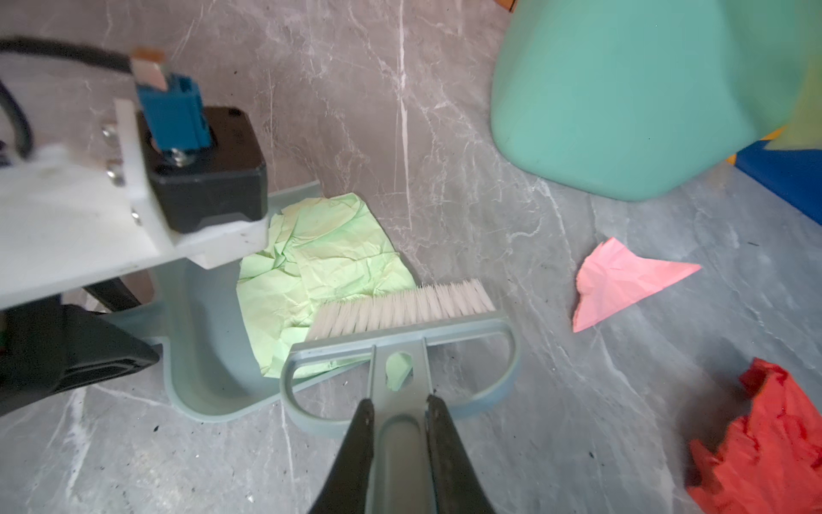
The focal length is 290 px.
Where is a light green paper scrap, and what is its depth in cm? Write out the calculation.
Pixel: (329, 258)
Endpoints: (243, 318), (380, 227)
Apparent size = √((380 - 243)² + (318 - 227)²) = 164 px
Actual size ≈ 10.5 cm
Distance from the camera = focal length · actual size / apparent size = 290 · 10.5 / 164 = 18.6 cm
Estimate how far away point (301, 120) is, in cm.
25.6
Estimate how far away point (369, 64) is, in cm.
29.8
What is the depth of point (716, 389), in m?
0.214
